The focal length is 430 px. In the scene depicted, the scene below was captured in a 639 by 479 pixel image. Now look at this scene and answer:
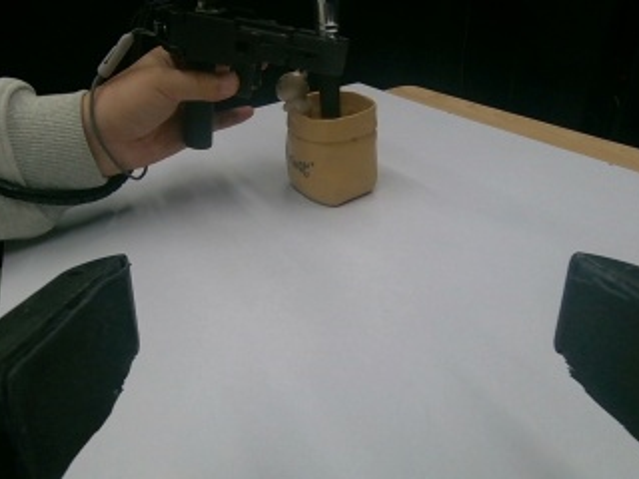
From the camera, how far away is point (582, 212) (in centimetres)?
33.8

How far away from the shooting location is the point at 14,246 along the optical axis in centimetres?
34.5

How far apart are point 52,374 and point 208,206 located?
32.8 cm

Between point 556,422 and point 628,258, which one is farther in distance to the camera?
point 628,258

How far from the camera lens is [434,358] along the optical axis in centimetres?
23.0

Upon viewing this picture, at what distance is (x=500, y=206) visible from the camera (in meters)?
0.35

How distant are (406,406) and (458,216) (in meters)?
0.18

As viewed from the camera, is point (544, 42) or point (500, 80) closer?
point (544, 42)

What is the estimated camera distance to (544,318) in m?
0.25

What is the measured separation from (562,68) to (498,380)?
1371 mm

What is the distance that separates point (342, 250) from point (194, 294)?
4.23 inches

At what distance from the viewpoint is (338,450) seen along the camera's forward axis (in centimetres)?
19.1

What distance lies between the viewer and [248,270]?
0.30 m

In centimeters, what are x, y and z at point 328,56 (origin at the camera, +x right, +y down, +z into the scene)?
(0.6, -13.0, 30.9)

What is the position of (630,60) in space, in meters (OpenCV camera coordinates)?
(0.860, -0.496, 1.226)

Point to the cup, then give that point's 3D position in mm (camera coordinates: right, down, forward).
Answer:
(332,150), at (10, -70, 341)

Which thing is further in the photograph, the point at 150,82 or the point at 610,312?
the point at 150,82

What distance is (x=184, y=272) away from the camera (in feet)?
0.99
